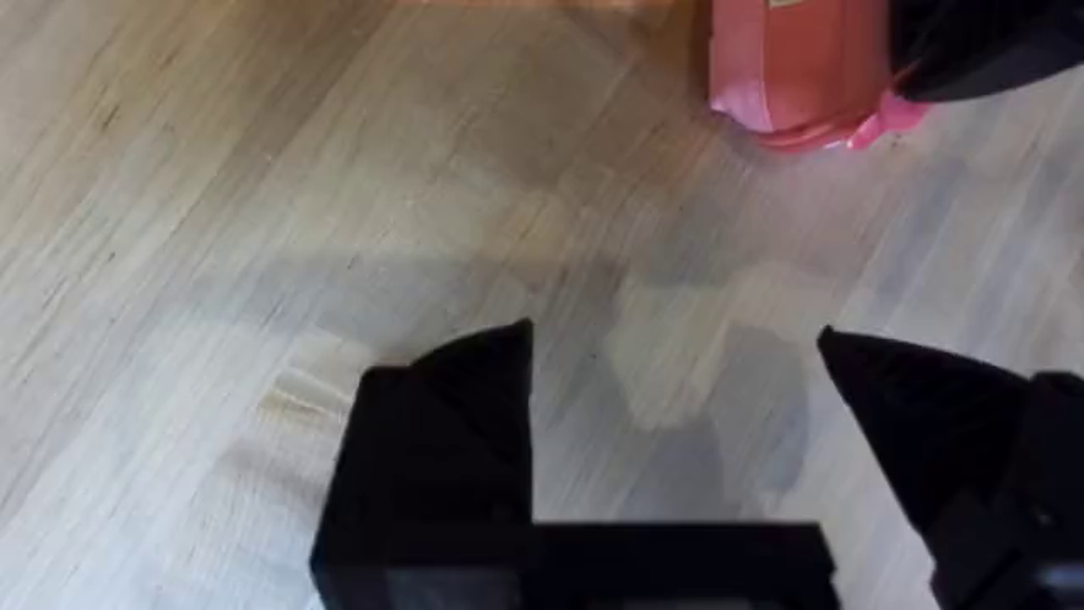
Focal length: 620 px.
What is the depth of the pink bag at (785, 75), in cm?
22.0
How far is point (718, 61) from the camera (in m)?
0.244
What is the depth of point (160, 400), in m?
0.220
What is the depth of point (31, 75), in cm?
22.3
